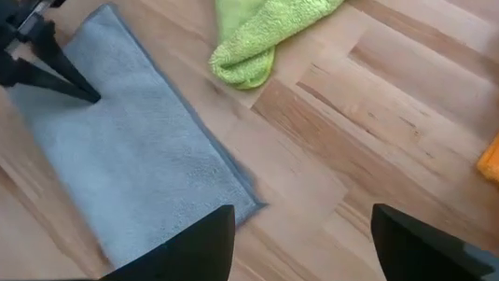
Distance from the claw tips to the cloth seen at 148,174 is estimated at 23.3 cm.
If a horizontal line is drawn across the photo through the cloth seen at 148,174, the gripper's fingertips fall below it.
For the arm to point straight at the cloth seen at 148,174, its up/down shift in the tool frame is 5.7 cm down.
